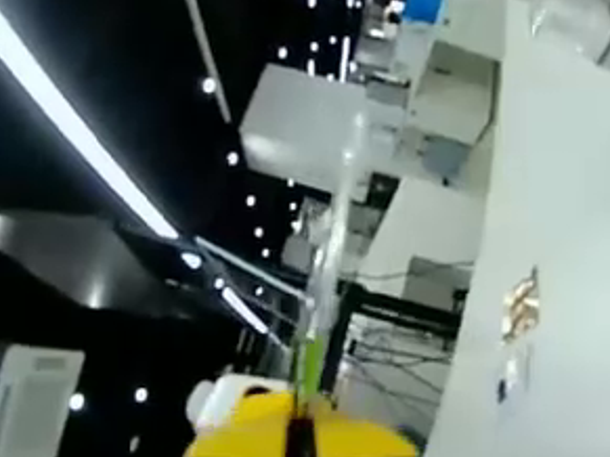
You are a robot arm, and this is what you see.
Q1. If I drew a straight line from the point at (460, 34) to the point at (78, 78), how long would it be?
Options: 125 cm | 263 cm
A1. 263 cm

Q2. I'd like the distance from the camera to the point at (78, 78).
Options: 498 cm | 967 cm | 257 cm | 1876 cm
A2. 257 cm

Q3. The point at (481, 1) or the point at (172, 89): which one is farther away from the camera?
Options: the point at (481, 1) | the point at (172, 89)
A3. the point at (172, 89)

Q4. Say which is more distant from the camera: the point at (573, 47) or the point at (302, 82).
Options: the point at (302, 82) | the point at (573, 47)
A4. the point at (302, 82)

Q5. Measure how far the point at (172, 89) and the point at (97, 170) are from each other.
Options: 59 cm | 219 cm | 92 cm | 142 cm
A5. 142 cm

